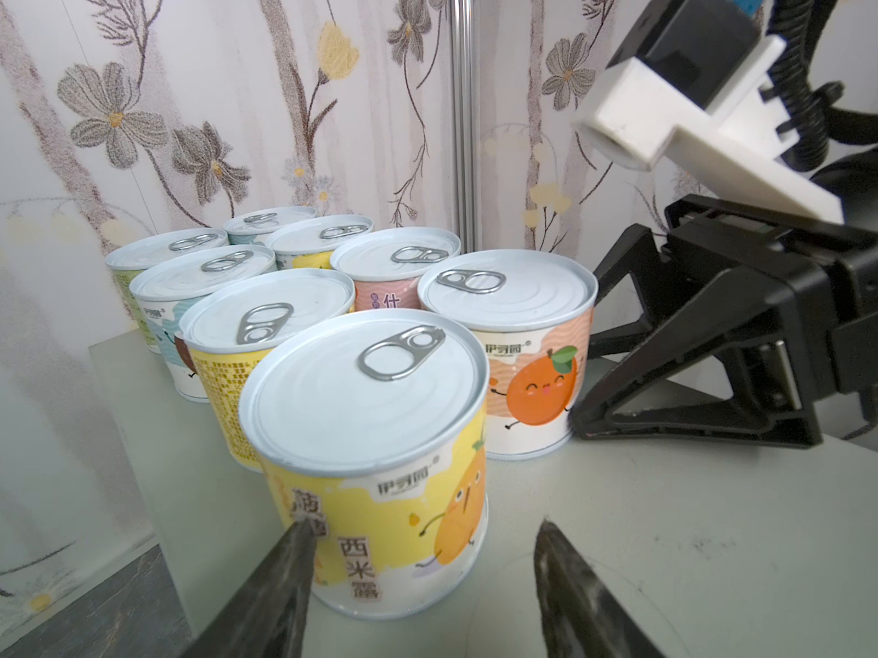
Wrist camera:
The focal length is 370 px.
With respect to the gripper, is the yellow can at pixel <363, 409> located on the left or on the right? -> left
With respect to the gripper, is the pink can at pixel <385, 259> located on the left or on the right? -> left
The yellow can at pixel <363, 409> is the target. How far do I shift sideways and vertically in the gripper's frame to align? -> 1.5 centimetres to the left and 2.2 centimetres up
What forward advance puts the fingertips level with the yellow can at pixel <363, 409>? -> approximately 2.0 centimetres
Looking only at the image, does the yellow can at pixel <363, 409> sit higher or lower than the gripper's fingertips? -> higher
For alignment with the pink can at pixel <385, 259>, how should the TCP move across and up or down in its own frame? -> 1.7 centimetres to the left and 2.7 centimetres up
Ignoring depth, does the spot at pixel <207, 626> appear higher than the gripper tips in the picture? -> no
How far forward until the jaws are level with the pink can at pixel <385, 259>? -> approximately 13.7 centimetres
